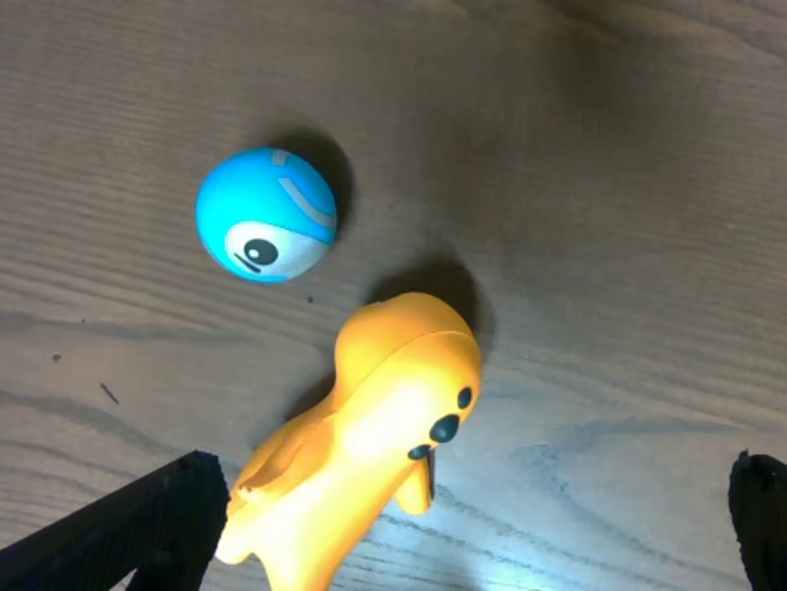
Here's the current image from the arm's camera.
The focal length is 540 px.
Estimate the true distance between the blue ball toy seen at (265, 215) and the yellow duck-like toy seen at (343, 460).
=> ~10 cm
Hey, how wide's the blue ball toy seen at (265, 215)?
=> ~6 cm
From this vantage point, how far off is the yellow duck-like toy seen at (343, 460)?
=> ~21 cm
